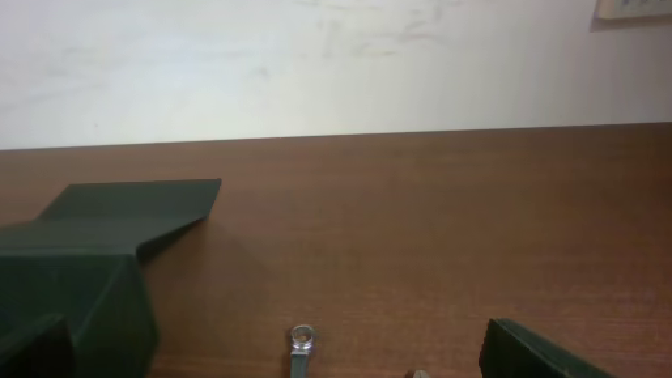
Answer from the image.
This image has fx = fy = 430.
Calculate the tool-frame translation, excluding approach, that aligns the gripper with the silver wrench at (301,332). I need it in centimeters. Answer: right 1.9 centimeters and down 17.3 centimeters
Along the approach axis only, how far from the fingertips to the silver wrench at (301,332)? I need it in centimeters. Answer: 18.1 centimeters
